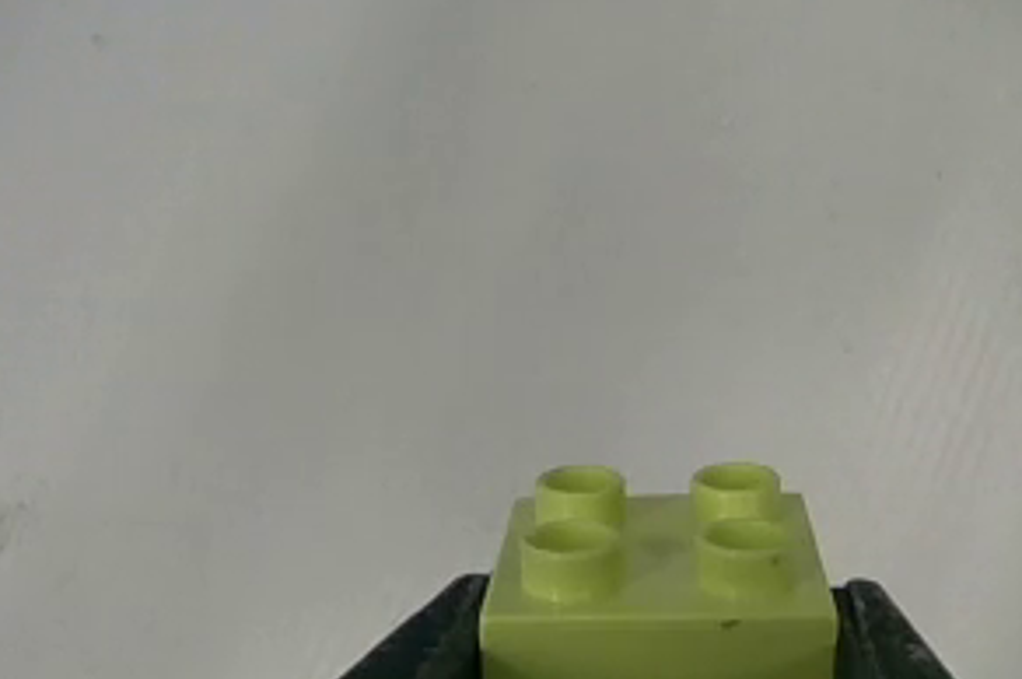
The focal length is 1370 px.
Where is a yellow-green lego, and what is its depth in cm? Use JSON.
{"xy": [659, 631], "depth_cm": 12.1}
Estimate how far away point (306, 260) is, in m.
0.359
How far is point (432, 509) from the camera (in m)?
0.340
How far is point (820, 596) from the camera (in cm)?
12.6
